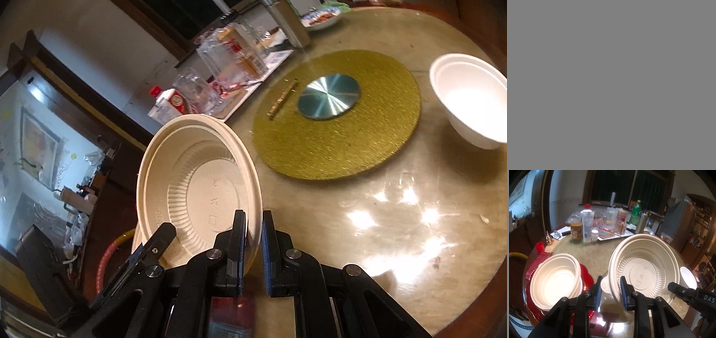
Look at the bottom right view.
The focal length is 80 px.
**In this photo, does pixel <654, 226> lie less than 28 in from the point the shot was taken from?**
no

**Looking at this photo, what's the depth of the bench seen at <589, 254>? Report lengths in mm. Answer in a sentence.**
In camera coordinates, the bench seen at <589, 254> has a depth of 366 mm.

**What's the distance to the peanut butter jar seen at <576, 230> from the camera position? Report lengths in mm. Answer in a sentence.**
Along the camera's viewing axis, the peanut butter jar seen at <576, 230> is 355 mm out.

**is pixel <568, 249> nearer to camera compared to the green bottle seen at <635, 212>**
yes

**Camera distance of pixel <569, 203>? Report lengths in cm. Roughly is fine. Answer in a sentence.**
Looking through the camera, pixel <569, 203> is about 114 cm away.

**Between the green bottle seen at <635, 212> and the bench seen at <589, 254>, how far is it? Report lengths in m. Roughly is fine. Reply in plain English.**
Straight-line distance, the bench seen at <589, 254> to the green bottle seen at <635, 212>: 0.73 m.

